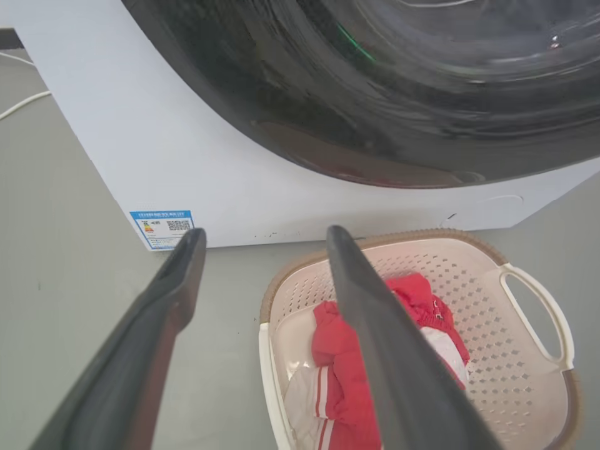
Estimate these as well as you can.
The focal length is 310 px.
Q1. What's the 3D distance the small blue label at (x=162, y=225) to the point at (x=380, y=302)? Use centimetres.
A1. 37.3 cm

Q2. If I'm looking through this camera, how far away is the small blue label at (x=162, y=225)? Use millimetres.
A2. 387 mm

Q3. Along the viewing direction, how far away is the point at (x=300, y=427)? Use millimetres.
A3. 367 mm

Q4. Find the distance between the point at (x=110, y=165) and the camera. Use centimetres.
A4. 27.6 cm

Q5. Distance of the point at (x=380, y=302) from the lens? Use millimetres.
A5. 72 mm

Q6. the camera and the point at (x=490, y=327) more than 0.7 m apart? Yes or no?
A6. No

